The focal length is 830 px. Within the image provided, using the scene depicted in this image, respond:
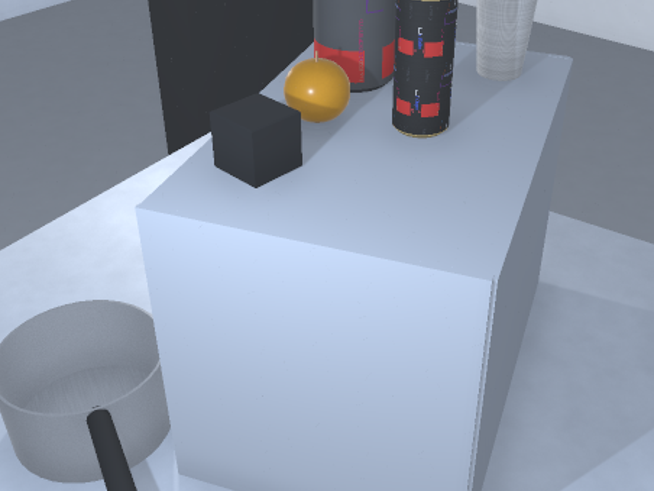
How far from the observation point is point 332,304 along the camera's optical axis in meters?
0.645

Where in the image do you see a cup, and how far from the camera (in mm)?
(505, 15), 814 mm

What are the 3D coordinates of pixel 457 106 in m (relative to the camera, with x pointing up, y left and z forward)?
(0.136, -0.129, 0.811)

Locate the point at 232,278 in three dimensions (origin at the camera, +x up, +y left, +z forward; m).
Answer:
(-0.026, 0.075, 0.668)

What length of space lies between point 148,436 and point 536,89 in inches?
20.72

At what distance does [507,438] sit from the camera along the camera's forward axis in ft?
2.855

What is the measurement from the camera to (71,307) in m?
0.915

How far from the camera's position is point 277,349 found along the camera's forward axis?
694 millimetres

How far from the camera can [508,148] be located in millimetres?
739

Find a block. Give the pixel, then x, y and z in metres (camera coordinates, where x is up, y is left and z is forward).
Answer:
(256,139), at (0.084, 0.055, 0.663)

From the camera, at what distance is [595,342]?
0.989 metres

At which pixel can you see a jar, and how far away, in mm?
(356,16), 788 mm

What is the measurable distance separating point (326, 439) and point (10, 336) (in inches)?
14.17

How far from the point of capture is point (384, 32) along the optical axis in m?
0.808

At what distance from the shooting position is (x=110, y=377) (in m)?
0.951

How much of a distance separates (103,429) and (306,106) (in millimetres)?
340
